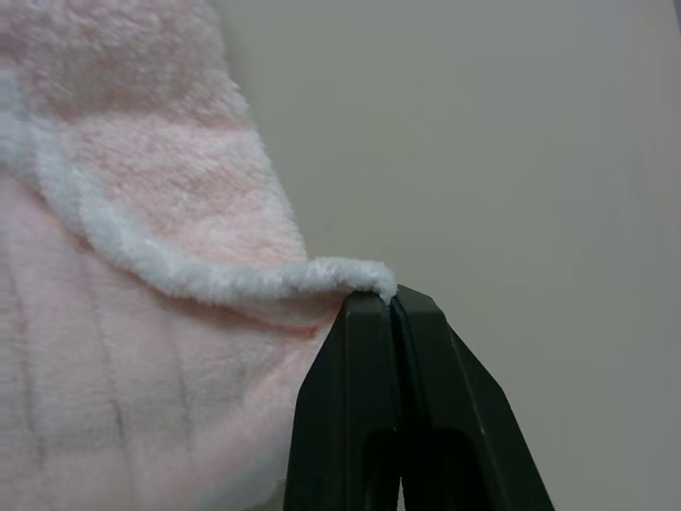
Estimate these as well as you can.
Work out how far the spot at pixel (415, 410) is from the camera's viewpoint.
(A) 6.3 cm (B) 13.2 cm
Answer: A
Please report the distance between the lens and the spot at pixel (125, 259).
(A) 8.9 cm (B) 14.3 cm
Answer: A
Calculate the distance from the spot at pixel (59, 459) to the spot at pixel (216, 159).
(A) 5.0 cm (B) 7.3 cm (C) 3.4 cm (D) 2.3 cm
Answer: B
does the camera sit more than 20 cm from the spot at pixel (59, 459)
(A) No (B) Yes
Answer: A
